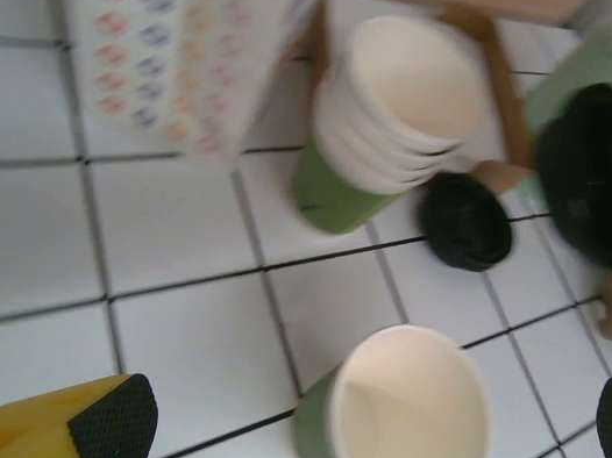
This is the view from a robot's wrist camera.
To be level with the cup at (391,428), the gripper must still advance 14.5 cm.
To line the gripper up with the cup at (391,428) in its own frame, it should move 1.2 cm right and 18.0 cm down.
